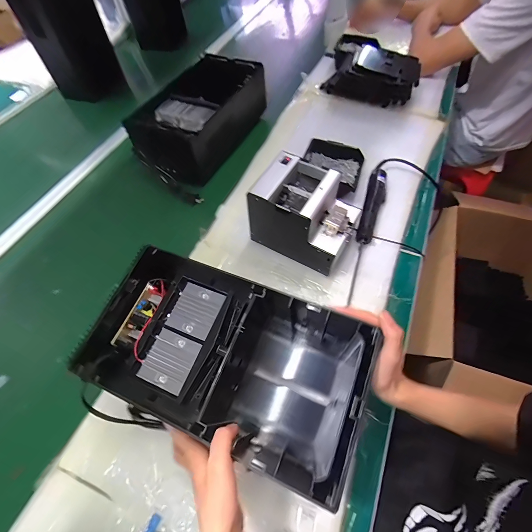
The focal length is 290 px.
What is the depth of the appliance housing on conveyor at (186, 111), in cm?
75.5
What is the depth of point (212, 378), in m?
0.351
